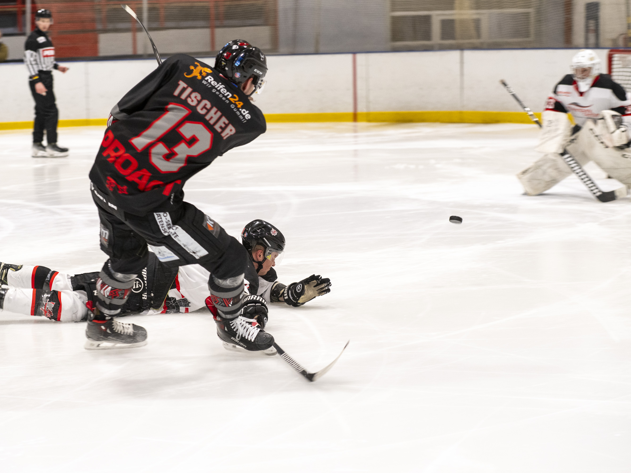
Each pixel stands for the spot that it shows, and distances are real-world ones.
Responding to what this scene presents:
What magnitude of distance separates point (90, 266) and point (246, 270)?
2689 mm

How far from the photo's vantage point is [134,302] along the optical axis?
597cm

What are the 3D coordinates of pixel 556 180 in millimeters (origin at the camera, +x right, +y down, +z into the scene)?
(1796, -418, 11515)

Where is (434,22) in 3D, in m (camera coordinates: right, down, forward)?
(1.82, -3.27, 23.48)

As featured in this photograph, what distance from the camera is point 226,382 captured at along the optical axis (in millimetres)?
4815

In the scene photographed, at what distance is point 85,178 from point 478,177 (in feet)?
11.6

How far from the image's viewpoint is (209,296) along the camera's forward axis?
5288mm

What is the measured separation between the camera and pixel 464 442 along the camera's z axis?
3.92 meters

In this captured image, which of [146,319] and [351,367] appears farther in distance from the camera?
[146,319]

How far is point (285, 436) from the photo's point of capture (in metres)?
4.01

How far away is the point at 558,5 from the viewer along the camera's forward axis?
71.7 feet

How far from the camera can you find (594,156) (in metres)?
11.3

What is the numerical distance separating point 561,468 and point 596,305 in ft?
9.08

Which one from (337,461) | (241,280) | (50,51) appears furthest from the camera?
(50,51)

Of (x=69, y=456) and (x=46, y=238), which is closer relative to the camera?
(x=69, y=456)

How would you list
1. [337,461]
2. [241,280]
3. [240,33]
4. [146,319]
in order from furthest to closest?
[240,33] > [146,319] > [241,280] > [337,461]

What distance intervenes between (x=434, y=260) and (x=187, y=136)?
359 centimetres

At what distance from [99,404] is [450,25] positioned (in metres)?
19.3

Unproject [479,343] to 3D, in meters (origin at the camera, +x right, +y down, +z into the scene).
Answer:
(0.58, 0.38, 5.51)

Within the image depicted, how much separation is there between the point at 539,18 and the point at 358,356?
17.5 m

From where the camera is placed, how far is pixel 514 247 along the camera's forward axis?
847 cm

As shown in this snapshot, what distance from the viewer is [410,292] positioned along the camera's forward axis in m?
6.82
